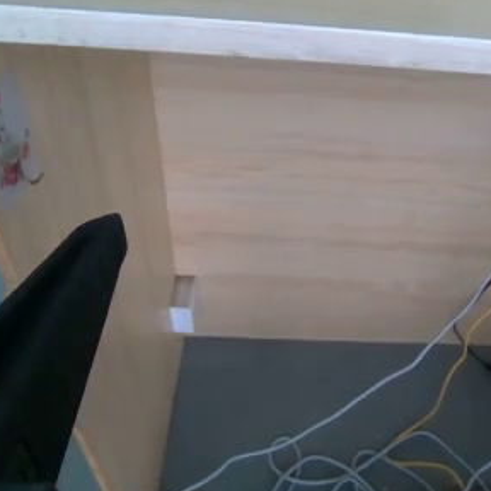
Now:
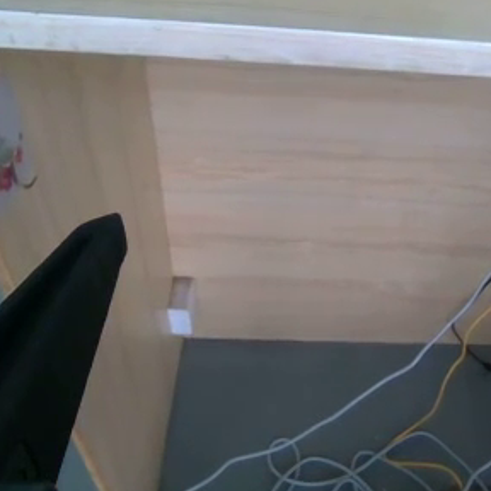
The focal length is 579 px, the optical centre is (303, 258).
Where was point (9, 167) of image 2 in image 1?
[16, 163]
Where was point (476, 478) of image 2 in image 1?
[477, 478]
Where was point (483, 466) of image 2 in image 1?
[484, 466]
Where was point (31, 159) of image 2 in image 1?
[37, 155]
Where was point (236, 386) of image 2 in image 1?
[237, 384]
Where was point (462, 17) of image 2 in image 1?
[468, 15]
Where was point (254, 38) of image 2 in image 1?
[262, 34]
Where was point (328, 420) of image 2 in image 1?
[329, 419]
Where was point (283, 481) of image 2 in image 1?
[284, 480]
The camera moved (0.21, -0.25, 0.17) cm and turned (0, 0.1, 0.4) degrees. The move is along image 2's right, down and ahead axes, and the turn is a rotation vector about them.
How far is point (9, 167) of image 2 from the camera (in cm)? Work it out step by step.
Match in image 1: (16, 163)
Lens distortion: small
Without the rotation = (16, 163) rotated by (0, -0.1, -0.4) degrees = (14, 165)
Parallax in x = 14 - 9 = 5 px, too small to triangulate
Depth by eye: about 40.2 cm
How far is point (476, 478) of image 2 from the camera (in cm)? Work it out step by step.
Match in image 1: (477, 478)
Lens distortion: small
Without the rotation = (477, 478) rotated by (0, -0.1, -0.4) degrees = (477, 477)
Parallax in x = 477 - 476 = 1 px, too small to triangulate
Depth by eye: about 112.9 cm
